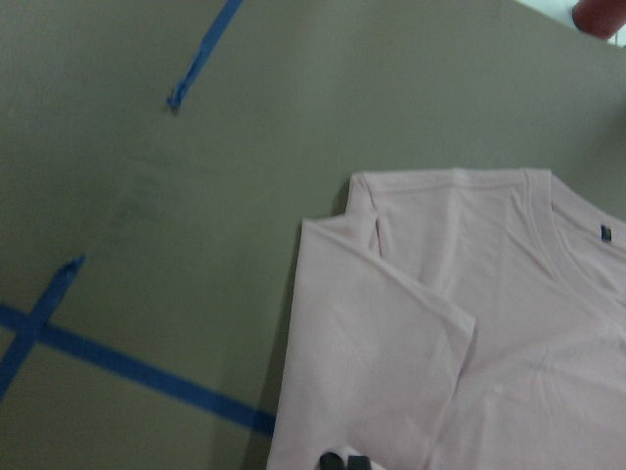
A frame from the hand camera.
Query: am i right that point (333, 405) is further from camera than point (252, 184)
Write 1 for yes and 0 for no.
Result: 0
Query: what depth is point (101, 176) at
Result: The depth is 26.3 centimetres.
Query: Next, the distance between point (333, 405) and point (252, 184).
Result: approx 13.7 centimetres
